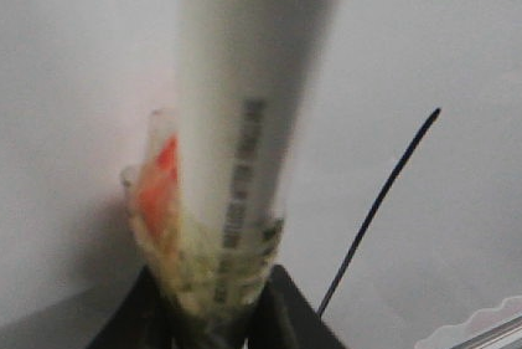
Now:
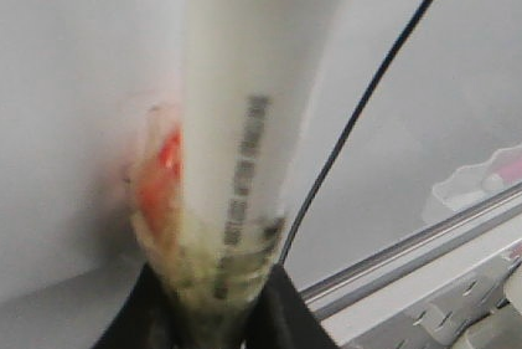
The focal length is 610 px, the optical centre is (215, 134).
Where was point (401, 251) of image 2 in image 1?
out of view
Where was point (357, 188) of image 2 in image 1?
[353, 309]
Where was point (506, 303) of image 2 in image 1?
out of view
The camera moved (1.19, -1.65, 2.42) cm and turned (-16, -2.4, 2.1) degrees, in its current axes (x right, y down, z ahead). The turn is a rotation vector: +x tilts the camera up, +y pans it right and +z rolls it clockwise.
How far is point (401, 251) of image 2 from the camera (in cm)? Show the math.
In image 1: out of view, so can't triangulate
Estimated depth ~ 21.4 cm
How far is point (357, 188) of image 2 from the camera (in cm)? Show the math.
In image 1: (353, 309)
Lens distortion: small
Corrected for the turn = (353, 309) rotated by (16, 2.4, -2.1) degrees = (378, 130)
Parallax in y = 130 - 188 = -58 px
Pixels from centre = 130 - 134 = -4 px
Depth = (focal length * move down - pixels from centre * move ahead) / parallax = (610 * (-1.65) - (-4) * 2.42) / (-58) = (-1006.5 - (-9.68)) / (-58) = -996.82 / (-58) = 17.2 cm
